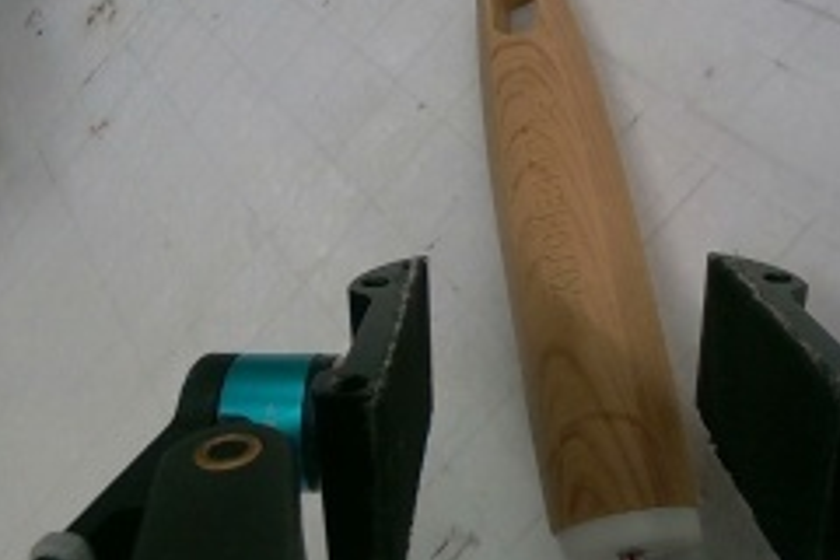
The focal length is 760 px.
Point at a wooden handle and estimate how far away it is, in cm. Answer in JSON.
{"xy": [596, 369], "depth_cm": 11.0}
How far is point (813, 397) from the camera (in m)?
0.069
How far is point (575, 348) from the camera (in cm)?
11.2
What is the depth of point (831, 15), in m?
0.128
